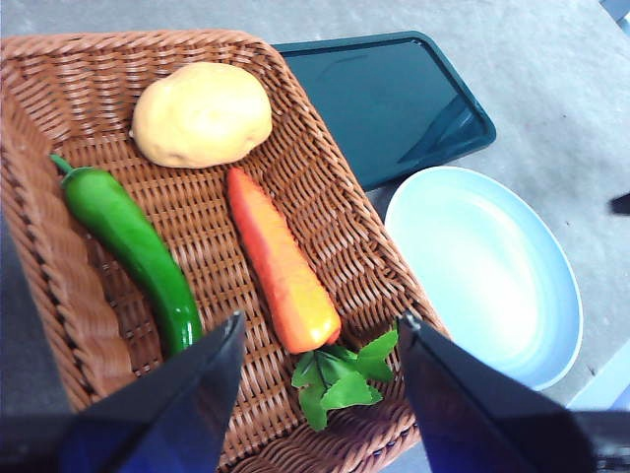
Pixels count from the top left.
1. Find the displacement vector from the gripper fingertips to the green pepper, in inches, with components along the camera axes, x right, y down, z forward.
(-5.0, -1.8, 4.7)
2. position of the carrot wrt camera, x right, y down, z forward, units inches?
(-0.9, 1.1, 10.7)
